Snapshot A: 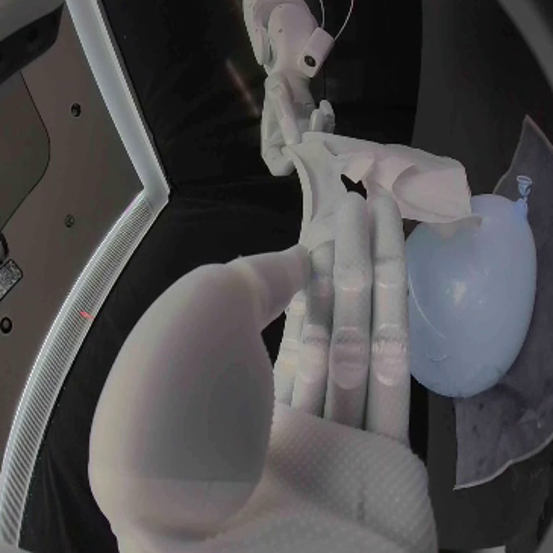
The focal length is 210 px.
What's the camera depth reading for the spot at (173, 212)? Approx. 1.43 m
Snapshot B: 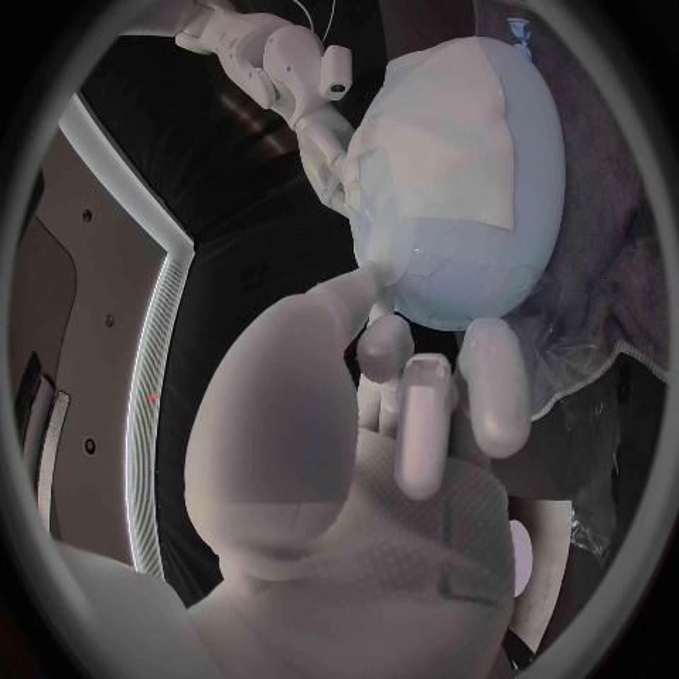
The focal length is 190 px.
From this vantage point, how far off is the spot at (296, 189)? Approx. 1.04 m
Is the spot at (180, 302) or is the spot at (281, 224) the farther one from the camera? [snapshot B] The spot at (180, 302)
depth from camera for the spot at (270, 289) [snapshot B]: Approx. 0.91 m
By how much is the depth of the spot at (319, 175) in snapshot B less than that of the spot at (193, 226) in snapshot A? 1.07 m
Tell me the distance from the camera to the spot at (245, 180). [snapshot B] Approx. 0.97 m
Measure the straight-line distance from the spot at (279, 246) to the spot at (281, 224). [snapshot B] Approx. 0.14 m
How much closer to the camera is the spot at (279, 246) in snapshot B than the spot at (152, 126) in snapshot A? 0.27 m
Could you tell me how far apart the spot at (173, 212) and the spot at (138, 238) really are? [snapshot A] Approx. 0.31 m
